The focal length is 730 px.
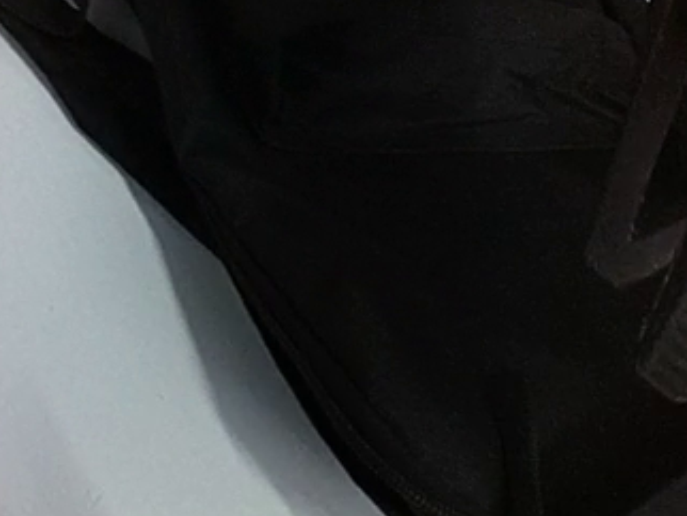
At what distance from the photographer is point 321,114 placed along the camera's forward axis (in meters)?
0.269

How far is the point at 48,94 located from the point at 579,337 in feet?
0.716

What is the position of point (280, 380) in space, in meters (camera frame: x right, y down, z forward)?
(-0.021, 0.042, 0.245)

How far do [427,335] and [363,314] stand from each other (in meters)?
0.022

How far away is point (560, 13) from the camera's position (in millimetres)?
326

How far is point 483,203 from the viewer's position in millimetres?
281

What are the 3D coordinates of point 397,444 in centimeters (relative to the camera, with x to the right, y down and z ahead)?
(1.5, 5.0, 19.1)

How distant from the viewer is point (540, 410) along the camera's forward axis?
8.60 inches

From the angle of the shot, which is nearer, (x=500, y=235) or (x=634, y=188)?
(x=634, y=188)

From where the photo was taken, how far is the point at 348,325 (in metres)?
0.212

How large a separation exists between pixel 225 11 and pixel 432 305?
5.19 inches

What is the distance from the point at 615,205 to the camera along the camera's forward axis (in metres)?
0.177

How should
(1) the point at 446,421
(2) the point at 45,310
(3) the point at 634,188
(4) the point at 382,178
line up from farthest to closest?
(4) the point at 382,178
(2) the point at 45,310
(1) the point at 446,421
(3) the point at 634,188

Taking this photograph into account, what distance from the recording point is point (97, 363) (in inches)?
8.73

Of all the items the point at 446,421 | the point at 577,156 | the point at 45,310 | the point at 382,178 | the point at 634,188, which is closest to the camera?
the point at 634,188

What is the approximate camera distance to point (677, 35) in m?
0.162

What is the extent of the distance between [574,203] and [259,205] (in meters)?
0.145

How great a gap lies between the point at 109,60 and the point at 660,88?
0.204 metres

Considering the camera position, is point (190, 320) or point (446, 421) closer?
point (446, 421)

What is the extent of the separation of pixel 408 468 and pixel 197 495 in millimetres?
70

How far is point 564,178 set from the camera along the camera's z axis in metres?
0.307

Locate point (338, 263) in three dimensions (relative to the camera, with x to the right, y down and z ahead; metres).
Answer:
(-0.002, 0.002, 0.228)
